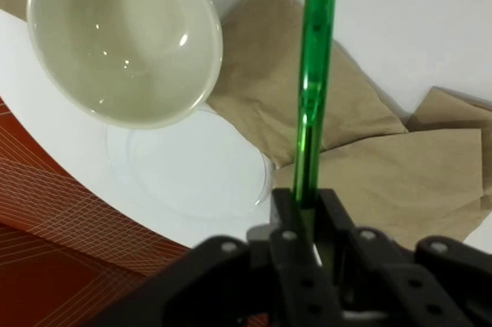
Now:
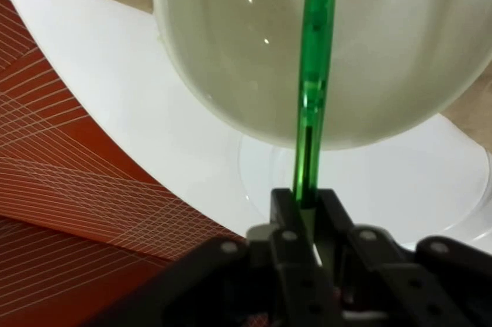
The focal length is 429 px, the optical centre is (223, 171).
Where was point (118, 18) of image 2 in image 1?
[22, 32]
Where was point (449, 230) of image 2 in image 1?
[248, 211]
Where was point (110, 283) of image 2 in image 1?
[22, 267]
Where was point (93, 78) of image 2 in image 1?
[3, 71]
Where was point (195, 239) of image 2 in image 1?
[107, 234]
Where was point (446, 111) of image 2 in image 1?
[227, 122]
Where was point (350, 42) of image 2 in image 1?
[161, 68]
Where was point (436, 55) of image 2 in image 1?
[193, 80]
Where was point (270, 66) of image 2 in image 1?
[109, 76]
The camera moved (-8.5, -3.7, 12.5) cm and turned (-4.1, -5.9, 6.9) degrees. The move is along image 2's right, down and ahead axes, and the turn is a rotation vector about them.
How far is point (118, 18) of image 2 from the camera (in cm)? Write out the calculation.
Match in image 1: (22, 32)
Lens distortion: small
Without the rotation = (22, 32) rotated by (4.1, 5.9, -6.9) degrees = (53, 27)
Shift in x = 53 - 118 = -65 px
Pixels from centre = 53 - 223 = -170 px
Depth = (focal length × move right - pixels from centre × move ahead) / shift = (429 × (-8.5) - (-170) × 12.5) / (-65) = (-3646.5 - (-2125)) / (-65) = -1521.5 / (-65) = 23.4 cm
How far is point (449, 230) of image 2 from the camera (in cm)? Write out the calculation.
Match in image 1: (248, 211)
Lens distortion: small
Without the rotation = (248, 211) rotated by (4.1, 5.9, -6.9) degrees = (295, 175)
Shift in x = 295 - 449 = -154 px
Pixels from centre = 295 - 223 = 72 px
Depth = (focal length × move right - pixels from centre × move ahead) / shift = (429 × (-8.5) - 72 × 12.5) / (-154) = (-3646.5 - 900) / (-154) = -4546.5 / (-154) = 29.5 cm
